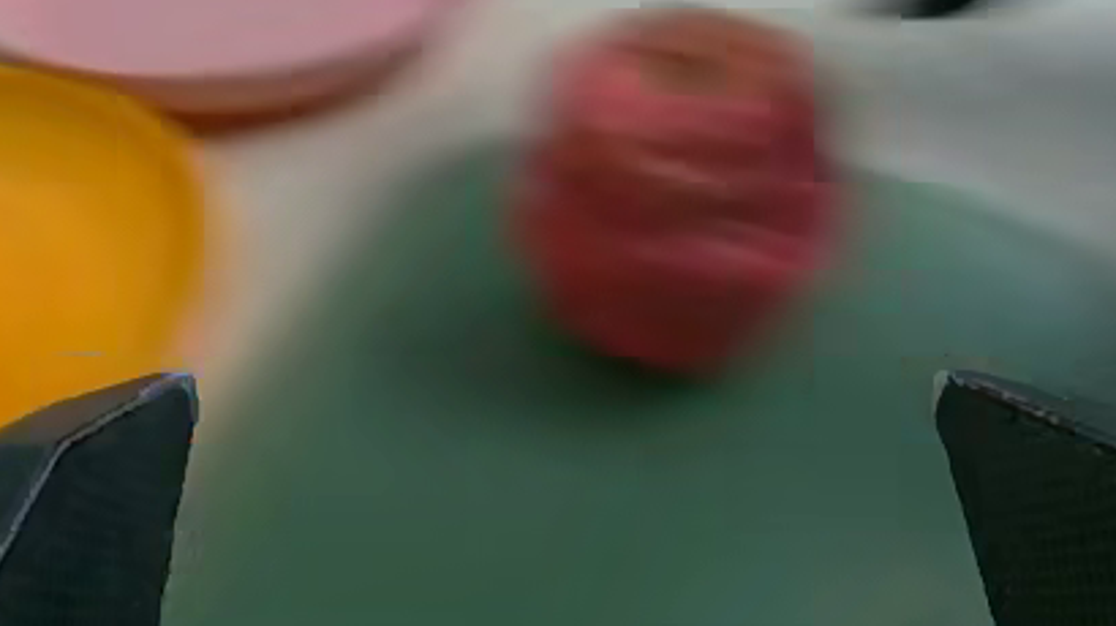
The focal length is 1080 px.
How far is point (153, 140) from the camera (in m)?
0.30
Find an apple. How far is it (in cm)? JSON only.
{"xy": [676, 178], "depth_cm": 20.5}
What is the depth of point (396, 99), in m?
0.35
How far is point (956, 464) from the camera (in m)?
0.10
